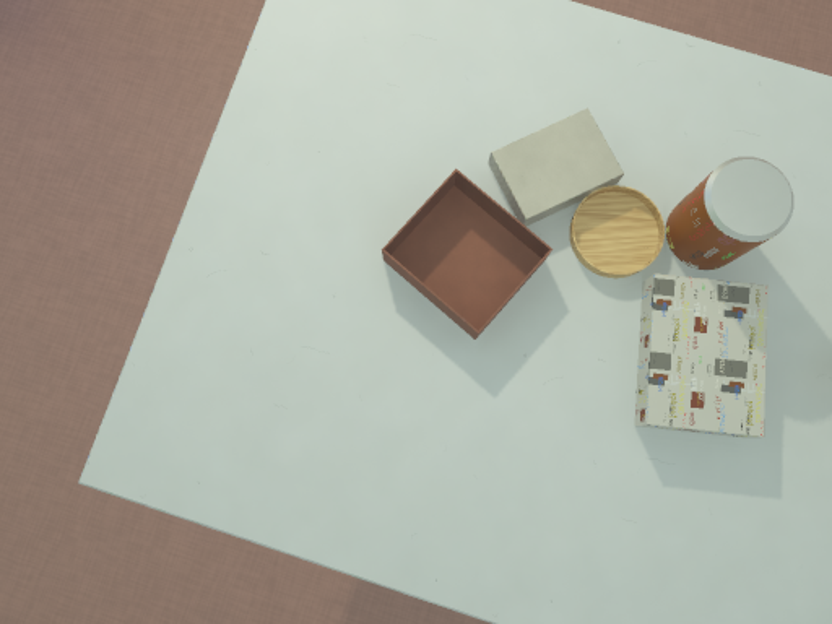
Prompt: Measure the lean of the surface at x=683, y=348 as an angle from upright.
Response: roughly 90 degrees

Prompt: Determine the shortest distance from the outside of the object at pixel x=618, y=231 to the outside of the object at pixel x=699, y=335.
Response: roughly 1.0 centimeters

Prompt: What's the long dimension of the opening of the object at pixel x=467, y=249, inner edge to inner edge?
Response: roughly 11.2 centimeters

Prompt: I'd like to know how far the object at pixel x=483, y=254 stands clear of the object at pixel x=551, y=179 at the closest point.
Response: roughly 0.9 centimeters

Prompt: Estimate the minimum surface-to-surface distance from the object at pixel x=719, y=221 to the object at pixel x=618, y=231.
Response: roughly 0.5 centimeters

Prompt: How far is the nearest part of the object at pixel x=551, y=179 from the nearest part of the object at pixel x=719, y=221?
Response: roughly 5.7 centimeters

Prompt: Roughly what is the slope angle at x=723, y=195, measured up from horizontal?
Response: roughly 0 degrees

